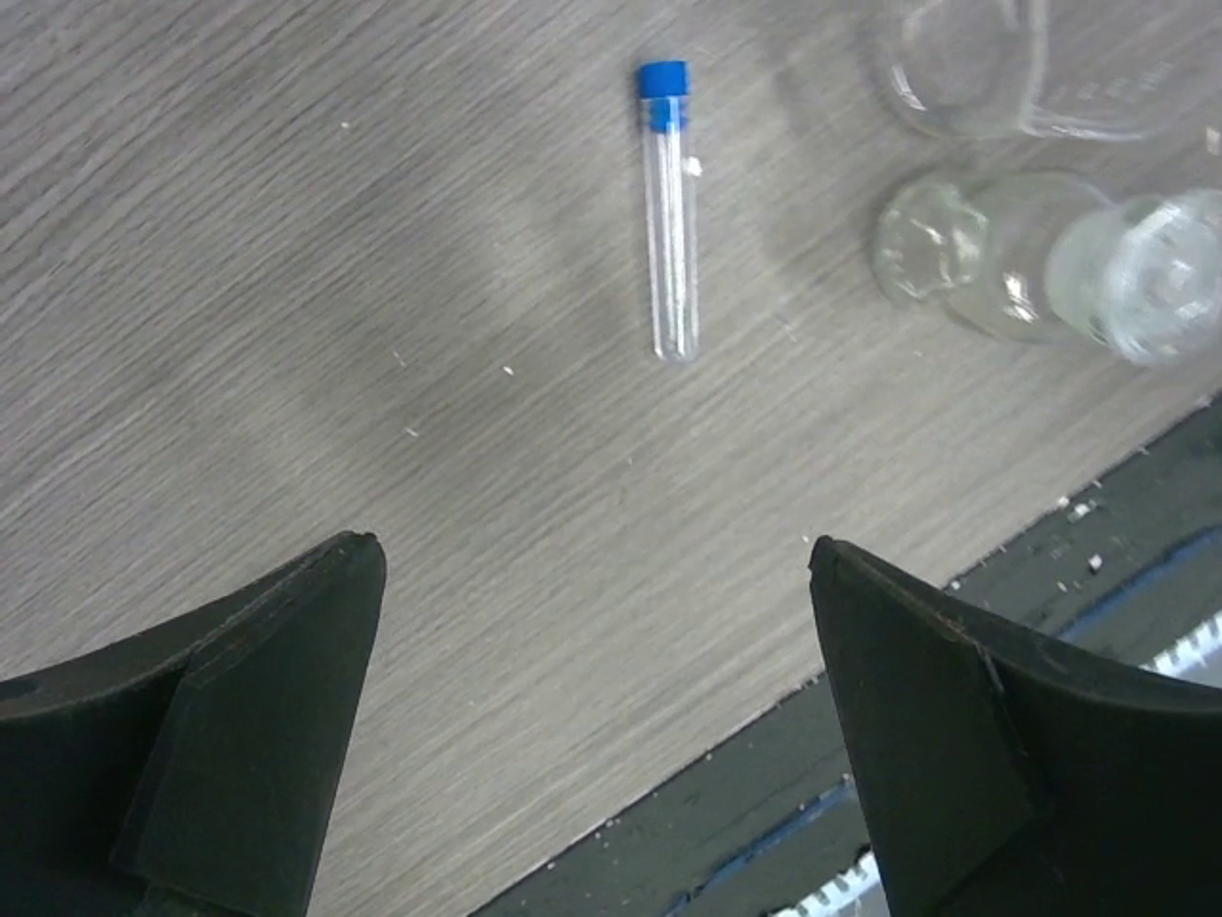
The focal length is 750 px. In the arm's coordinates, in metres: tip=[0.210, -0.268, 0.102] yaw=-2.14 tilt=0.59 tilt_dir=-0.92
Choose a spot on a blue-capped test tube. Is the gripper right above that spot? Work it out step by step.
Blue-capped test tube: pixel (663, 77)
Going straight down, the gripper lands at: (533, 427)
Offset right in the picture ~ 0.036 m
Offset up in the picture ~ 0.098 m
Picture right, in the arm's axes = (cos(yaw), sin(yaw)) = (cos(-2.14), sin(-2.14)) = (-0.539, -0.842)
Picture up, in the arm's axes = (-sin(yaw), cos(yaw)) = (0.842, -0.539)
Move = offset right * picture right + offset up * picture up = 0.036 * (-0.539, -0.842) + 0.098 * (0.842, -0.539) = (0.063, -0.083) m
Goal = tip + move = (0.210, -0.268) + (0.063, -0.083) = (0.273, -0.351) m
Length of the move = sqrt(0.063**2 + (-0.083)**2) = 0.104 m
Lined up (within 0.02 m)? 0.104 >= 0.02, so no
